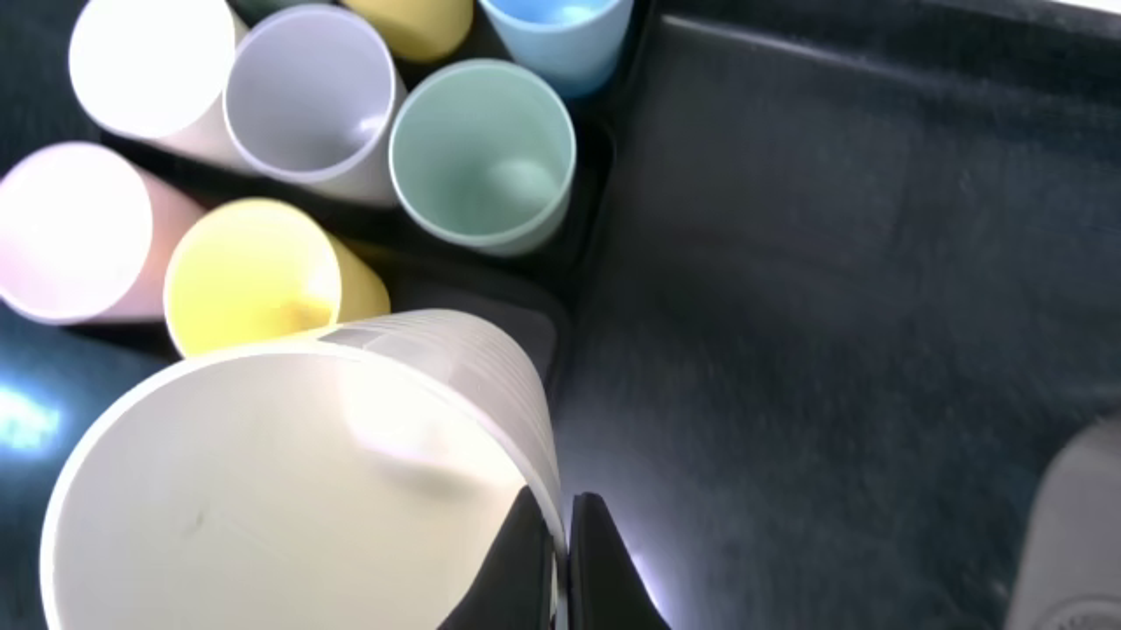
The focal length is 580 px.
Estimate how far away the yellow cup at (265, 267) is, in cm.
24.6
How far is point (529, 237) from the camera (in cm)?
25.4
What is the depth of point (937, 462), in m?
0.293
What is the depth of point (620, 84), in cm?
32.0
